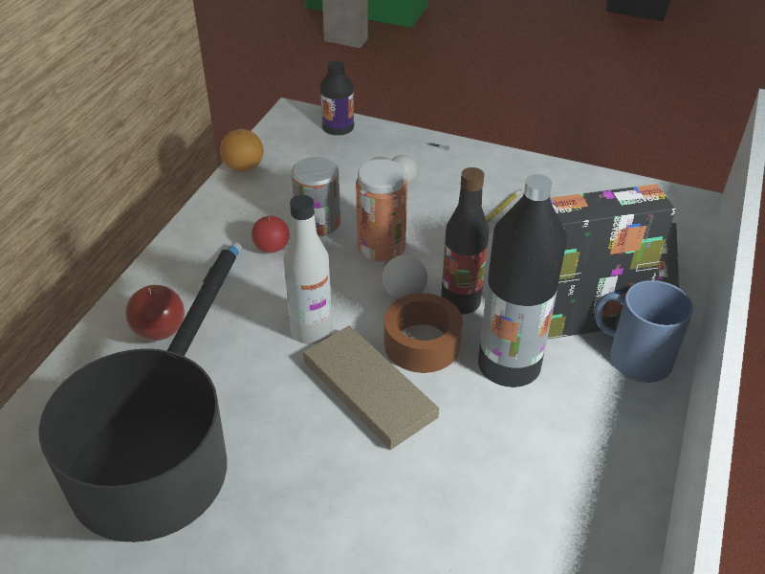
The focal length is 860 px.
(1) Give the depth of the surface at (477, 259) relative to the camera. In cm, please.
Solution: 119.0
(2) Where along the depth axis is the box @ (371, 386), counting from the camera in cm?
Solution: 112.9
(3) Please determine how far apart the pot @ (141, 434) and the box @ (371, 386) are. In cm, please.
Solution: 30.2
(4) Which one is more in the foreground, the bottle @ (466, 246) or the surface at (761, 242)?
Solution: bottle @ (466, 246)
